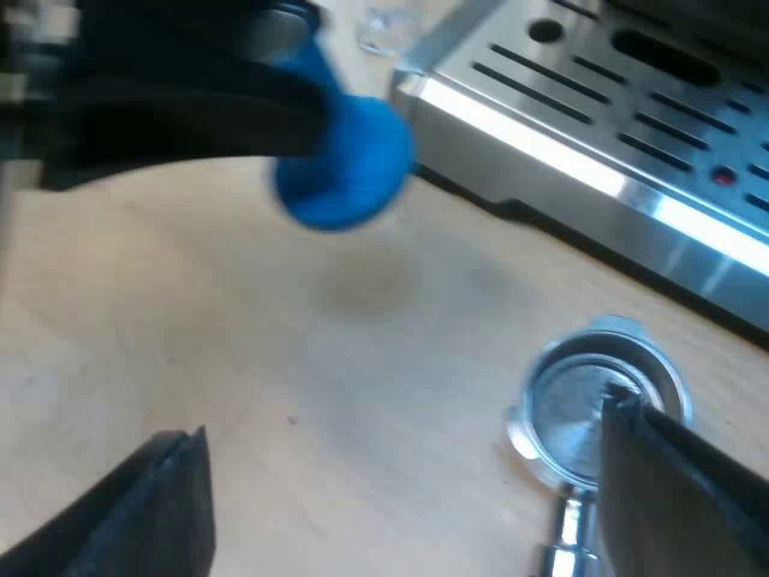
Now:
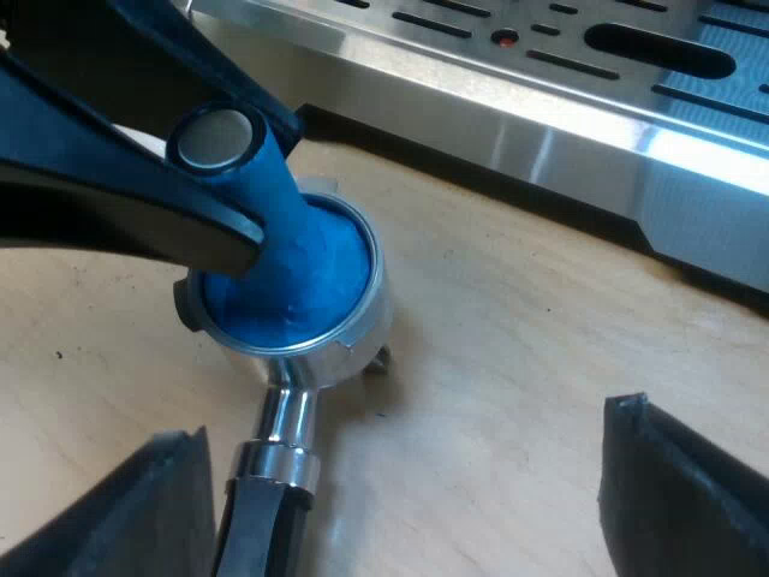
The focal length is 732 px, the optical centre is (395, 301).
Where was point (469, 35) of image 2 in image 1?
[689, 168]
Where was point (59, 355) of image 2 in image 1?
[300, 420]
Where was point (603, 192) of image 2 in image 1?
out of view
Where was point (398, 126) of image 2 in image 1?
[606, 237]
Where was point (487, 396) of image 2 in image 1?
hidden
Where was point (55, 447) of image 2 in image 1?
[311, 511]
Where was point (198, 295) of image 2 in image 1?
moved
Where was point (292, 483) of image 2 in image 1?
out of view
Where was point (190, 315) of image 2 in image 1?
moved
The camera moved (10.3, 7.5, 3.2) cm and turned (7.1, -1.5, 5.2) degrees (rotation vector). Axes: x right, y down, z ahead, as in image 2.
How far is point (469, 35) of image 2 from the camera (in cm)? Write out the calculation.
Same point in image 1: (689, 168)
Lens distortion: small
With the camera's turn undone = (689, 168) rotated by (-7.1, 1.5, -5.2) degrees = (697, 232)
Disparity in x = 697 − 469 = 228 px
Pixels from centre = 697 − 395 = 302 px
Depth = (focal length × move right − pixels from centre × move ahead) / disparity = (732 × 10.3 − 302 × 3.2) / 228 = (7539.6 − 966.4) / 228 = 6573.2 / 228 = 28.8 cm
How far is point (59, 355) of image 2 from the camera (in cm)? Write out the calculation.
Same point in image 1: (300, 420)
Lens distortion: small
With the camera's turn undone = (300, 420) rotated by (-7.1, 1.5, -5.2) degrees = (333, 522)
Disparity in x = 333 − 59 = 274 px
Pixels from centre = 333 − 395 = -62 px
Depth = (focal length × move right − pixels from centre × move ahead) / disparity = (732 × 10.3 − (-62) × 3.2) / 274 = (7539.6 − (-198.4)) / 274 = 7738 / 274 = 28.2 cm
